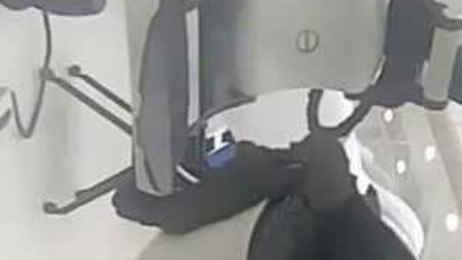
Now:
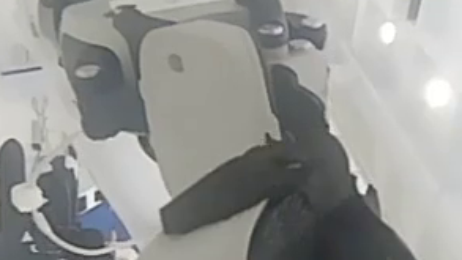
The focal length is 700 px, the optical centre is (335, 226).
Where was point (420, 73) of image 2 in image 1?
out of view
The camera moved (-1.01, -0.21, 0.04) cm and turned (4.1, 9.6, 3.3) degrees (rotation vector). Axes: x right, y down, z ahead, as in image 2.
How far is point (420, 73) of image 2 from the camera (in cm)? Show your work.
In image 1: out of view, so can't triangulate
Depth by eye ≈ 761.6 cm
